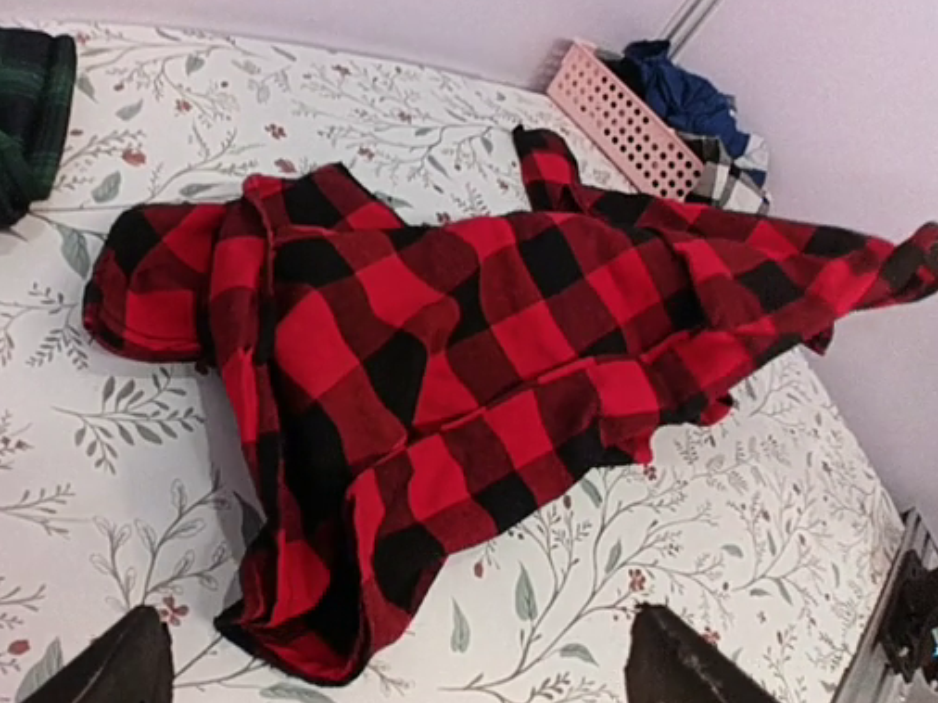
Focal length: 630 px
Are the gripper fingertips closer than 6 in to the cloth at x=427, y=379?
=> no
Are the gripper fingertips closer than 17 in to the white leaf-printed cover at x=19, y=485?
=> yes
